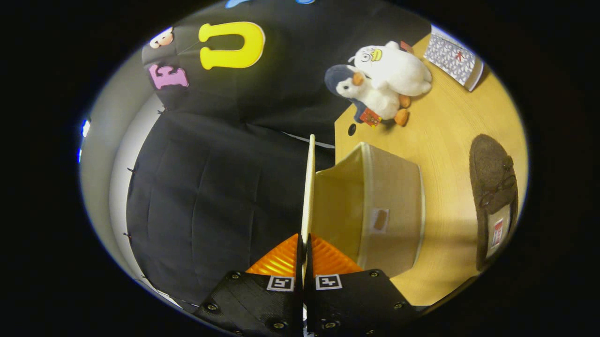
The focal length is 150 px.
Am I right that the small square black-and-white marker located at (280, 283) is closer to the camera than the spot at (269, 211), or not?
yes

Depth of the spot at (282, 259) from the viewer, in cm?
It's about 9.4 centimeters away.

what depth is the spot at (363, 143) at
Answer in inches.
I'd say 8.3 inches.

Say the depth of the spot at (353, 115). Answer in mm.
Its depth is about 593 millimeters.

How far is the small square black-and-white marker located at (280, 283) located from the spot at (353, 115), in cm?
68.0 centimeters

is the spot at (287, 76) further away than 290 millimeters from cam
yes

